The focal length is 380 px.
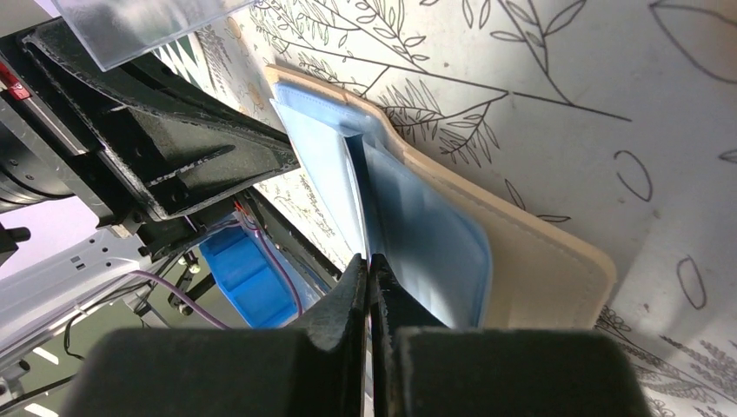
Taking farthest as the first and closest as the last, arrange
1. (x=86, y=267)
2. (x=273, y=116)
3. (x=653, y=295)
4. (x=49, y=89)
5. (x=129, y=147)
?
(x=86, y=267)
(x=273, y=116)
(x=129, y=147)
(x=49, y=89)
(x=653, y=295)

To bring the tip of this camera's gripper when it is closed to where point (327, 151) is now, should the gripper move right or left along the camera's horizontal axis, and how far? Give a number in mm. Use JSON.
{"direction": "left", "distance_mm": 19}

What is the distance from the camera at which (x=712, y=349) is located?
77 millimetres

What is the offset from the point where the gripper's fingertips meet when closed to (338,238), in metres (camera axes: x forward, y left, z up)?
(0.115, 0.023, 0.000)

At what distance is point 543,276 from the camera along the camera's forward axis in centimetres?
10.1

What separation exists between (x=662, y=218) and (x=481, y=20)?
51 millimetres

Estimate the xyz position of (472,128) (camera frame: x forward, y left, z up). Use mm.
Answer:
(95, -25, 21)

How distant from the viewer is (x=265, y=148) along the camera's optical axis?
19.8 cm

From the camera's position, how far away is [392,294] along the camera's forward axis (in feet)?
0.323

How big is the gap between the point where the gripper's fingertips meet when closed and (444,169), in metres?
0.053

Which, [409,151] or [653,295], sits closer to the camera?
[653,295]

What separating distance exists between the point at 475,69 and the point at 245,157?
148 mm

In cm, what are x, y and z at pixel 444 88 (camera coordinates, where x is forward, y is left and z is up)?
(9.5, -1.8, 3.1)

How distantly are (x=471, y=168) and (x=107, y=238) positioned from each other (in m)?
0.501

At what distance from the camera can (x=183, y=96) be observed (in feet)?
0.628

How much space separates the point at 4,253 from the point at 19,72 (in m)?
0.151

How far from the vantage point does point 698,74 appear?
0.173ft

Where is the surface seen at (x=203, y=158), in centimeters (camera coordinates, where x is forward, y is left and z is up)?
(19.5, 8.8, 2.8)

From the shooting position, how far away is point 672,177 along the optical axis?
6.3 centimetres

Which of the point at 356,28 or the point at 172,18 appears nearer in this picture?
the point at 356,28

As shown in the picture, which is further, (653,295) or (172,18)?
(172,18)

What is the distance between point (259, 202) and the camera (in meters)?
0.467

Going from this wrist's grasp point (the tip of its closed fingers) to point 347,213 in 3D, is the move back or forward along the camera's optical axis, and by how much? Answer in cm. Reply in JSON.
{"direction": "forward", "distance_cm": 3.9}

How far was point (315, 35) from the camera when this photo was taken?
13.0cm

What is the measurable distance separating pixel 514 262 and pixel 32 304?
51.3 cm

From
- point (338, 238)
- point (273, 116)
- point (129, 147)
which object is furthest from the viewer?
point (338, 238)
